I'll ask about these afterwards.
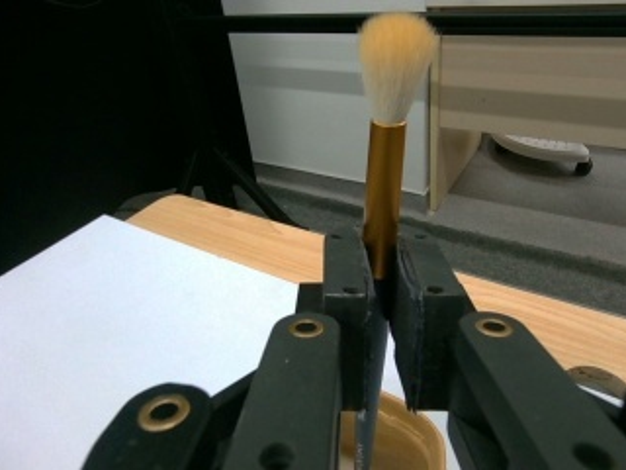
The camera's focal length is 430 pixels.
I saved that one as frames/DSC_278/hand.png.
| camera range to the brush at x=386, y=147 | 8.9 cm |
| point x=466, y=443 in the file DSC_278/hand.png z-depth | 7.0 cm |
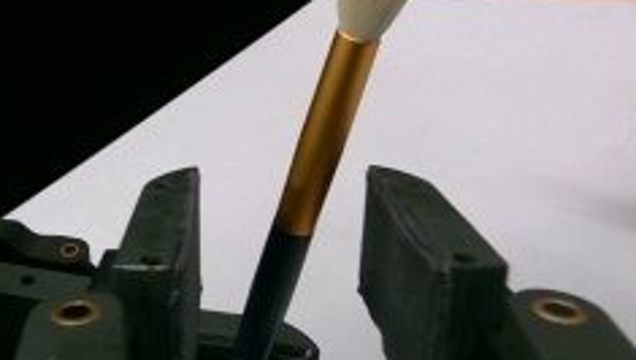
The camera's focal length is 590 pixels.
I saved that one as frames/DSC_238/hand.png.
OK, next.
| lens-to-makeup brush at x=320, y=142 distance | 9.4 cm |
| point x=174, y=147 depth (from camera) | 47.1 cm |
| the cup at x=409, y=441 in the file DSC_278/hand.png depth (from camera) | 20.2 cm |
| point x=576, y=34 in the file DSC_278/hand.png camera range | 75.2 cm |
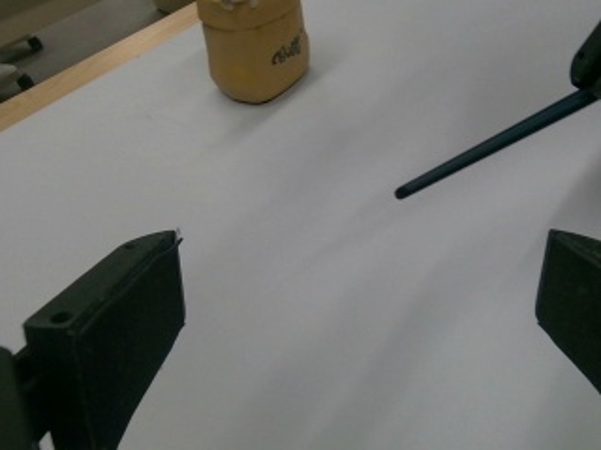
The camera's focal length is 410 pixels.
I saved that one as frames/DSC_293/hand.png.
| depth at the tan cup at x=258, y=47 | 29.2 cm |
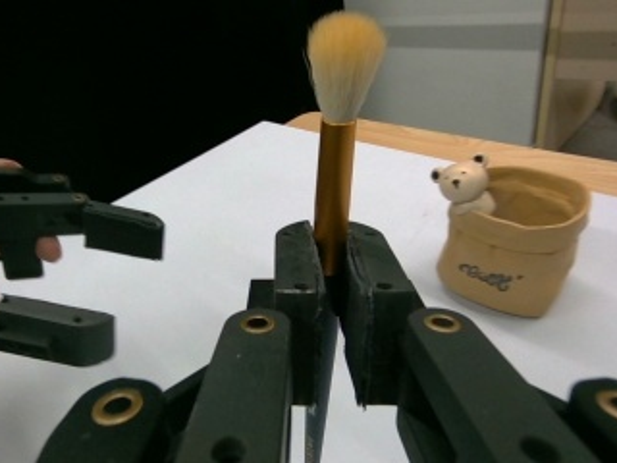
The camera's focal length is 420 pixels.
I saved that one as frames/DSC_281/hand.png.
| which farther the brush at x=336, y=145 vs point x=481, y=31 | point x=481, y=31 |
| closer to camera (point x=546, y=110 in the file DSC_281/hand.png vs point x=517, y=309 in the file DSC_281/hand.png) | point x=517, y=309 in the file DSC_281/hand.png |
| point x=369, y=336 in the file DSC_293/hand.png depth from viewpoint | 19.5 cm |
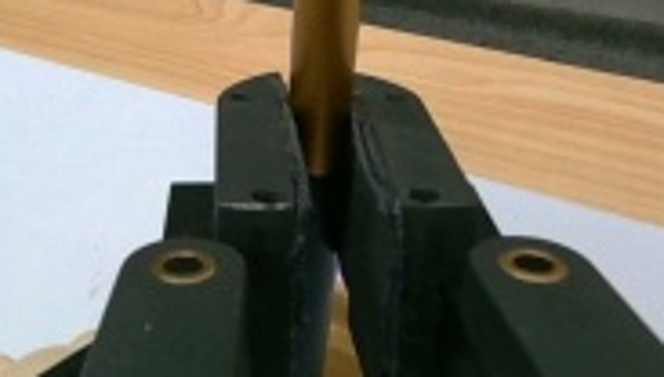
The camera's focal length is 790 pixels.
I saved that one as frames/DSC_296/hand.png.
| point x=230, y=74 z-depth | 36.7 cm |
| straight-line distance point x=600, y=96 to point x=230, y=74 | 16.3 cm |
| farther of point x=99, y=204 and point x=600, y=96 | point x=600, y=96 |
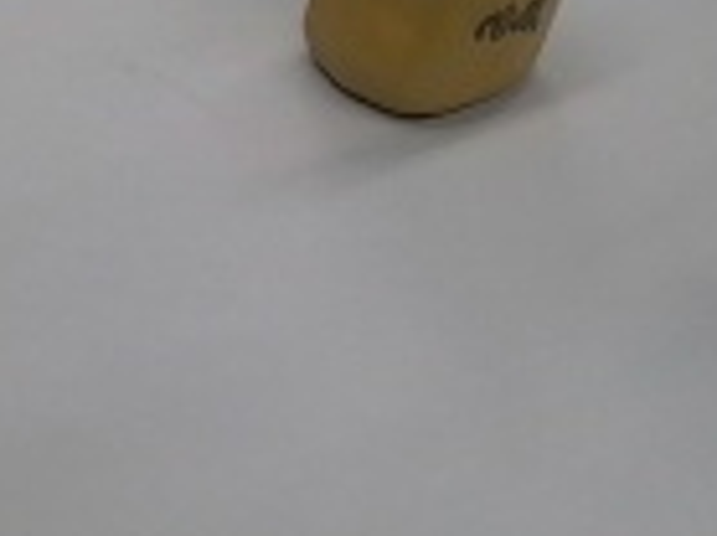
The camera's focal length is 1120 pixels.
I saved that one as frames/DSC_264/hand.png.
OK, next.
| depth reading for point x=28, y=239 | 30.0 cm |
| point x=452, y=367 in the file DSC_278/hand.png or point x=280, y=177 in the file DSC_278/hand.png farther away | point x=280, y=177 in the file DSC_278/hand.png |
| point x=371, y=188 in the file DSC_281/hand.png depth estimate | 44.7 cm |
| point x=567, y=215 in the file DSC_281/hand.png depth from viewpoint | 26.8 cm |
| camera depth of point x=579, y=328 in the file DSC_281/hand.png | 26.7 cm |
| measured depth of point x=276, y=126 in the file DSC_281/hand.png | 64.5 cm |
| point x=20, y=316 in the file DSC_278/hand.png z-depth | 41.0 cm |
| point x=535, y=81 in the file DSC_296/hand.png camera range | 35.4 cm |
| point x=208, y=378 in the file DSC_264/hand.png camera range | 27.0 cm |
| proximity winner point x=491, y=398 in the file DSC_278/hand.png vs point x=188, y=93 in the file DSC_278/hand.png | point x=491, y=398 in the file DSC_278/hand.png |
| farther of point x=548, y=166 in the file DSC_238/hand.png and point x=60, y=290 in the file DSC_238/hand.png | point x=548, y=166 in the file DSC_238/hand.png |
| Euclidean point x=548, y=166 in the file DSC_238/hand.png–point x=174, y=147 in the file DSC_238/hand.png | 27.9 cm |
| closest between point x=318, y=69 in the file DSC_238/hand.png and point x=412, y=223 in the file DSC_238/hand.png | point x=412, y=223 in the file DSC_238/hand.png |
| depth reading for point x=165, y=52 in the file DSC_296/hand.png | 38.3 cm |
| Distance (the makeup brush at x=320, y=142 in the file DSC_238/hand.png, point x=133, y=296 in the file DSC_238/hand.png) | 3.9 cm |
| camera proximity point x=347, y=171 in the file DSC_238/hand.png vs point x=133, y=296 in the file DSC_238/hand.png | point x=133, y=296 in the file DSC_238/hand.png |
